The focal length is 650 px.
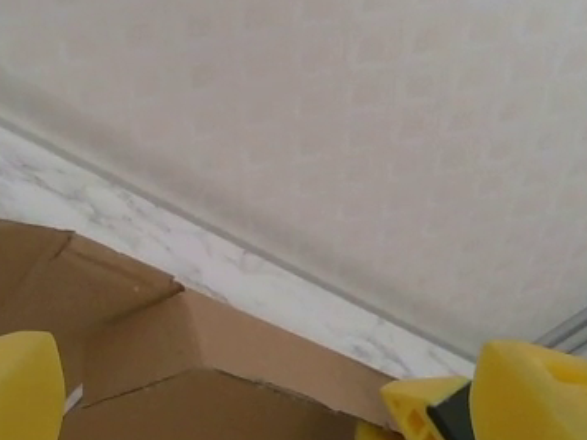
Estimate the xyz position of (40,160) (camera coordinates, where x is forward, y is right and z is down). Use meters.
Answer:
(0.514, -0.206, -0.048)

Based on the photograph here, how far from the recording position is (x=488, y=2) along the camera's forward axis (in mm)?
523

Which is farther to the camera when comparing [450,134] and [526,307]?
[526,307]

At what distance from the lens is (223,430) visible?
0.318 m

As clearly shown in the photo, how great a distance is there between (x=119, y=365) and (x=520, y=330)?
725 mm

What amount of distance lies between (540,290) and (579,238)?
0.097 m

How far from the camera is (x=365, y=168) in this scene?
0.639 meters

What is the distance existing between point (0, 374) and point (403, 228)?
652 mm

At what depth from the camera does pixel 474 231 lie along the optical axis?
73.2 cm

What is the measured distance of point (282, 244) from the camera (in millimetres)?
692

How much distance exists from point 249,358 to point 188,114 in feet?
1.074

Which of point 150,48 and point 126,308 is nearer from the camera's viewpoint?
point 126,308

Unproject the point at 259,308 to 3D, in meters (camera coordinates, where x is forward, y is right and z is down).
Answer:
(0.601, -0.032, 0.081)

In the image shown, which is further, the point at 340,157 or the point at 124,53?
the point at 340,157

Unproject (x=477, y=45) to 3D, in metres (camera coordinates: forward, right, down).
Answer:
(0.553, 0.158, -0.151)

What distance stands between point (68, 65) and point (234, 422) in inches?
13.14

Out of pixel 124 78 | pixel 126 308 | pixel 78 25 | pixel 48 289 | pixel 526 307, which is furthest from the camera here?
pixel 526 307

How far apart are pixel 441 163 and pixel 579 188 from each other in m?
0.172

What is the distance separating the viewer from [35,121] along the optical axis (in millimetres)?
536

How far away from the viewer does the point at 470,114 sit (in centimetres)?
60.7

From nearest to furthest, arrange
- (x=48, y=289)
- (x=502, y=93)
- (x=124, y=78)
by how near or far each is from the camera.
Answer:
(x=48, y=289) → (x=124, y=78) → (x=502, y=93)

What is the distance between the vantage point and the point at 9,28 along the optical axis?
47.9 centimetres

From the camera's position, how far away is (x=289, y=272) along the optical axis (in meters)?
0.678
